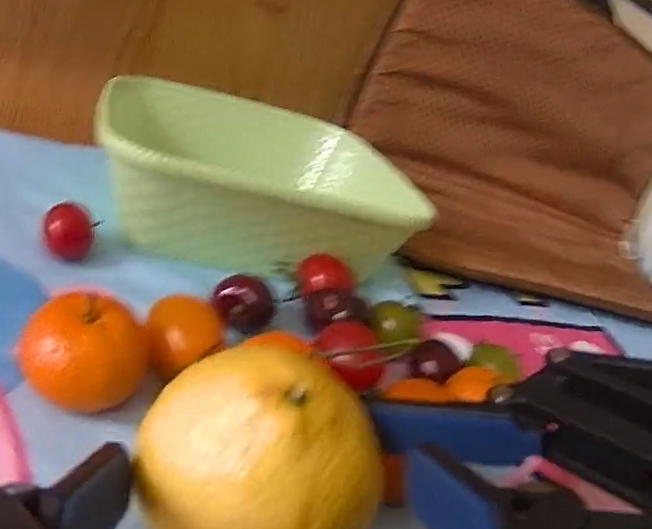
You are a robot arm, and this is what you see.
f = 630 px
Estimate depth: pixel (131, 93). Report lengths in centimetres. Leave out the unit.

37.6

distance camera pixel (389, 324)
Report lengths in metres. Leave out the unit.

0.276

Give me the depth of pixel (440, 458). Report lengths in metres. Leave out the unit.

0.127

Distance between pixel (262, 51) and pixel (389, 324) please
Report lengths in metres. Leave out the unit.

0.268

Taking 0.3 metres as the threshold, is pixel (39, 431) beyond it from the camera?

No.

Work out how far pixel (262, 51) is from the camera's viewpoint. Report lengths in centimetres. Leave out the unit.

45.2

